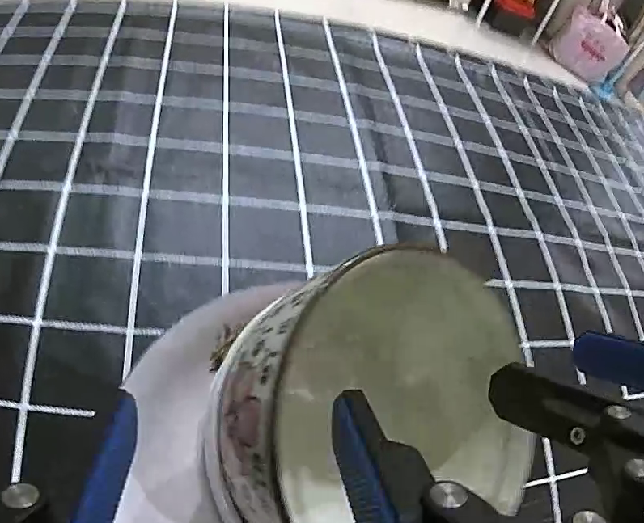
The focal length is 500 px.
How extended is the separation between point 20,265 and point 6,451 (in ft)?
0.35

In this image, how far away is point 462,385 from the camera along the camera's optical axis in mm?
154

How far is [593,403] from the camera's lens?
0.12m

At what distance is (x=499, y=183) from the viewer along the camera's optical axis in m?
0.41

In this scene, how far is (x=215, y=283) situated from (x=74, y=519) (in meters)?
0.21

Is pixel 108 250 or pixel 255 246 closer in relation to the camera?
pixel 108 250

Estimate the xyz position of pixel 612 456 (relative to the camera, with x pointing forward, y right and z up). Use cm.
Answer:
(9.7, 7.2, -4.5)

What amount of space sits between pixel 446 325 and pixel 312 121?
0.855 ft

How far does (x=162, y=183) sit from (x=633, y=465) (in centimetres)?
28.8

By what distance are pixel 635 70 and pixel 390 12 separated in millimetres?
1191

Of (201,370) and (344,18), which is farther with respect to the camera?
(344,18)

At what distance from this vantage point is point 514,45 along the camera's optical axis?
5.563ft

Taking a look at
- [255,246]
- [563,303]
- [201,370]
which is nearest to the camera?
[201,370]

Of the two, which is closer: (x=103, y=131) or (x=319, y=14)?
(x=103, y=131)

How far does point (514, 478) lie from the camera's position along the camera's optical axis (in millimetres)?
147

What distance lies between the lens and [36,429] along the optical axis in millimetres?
197

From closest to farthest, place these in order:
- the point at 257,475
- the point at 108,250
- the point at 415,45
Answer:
the point at 257,475
the point at 108,250
the point at 415,45

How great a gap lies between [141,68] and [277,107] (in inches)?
4.50

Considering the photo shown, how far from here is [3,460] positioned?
183 millimetres

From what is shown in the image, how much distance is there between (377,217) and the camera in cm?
33.8

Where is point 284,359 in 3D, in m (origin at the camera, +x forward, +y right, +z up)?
(0.110, -0.008, -0.022)

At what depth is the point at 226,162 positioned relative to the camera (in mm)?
325

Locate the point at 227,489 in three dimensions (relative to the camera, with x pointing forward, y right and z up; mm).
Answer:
(119, -23, -60)
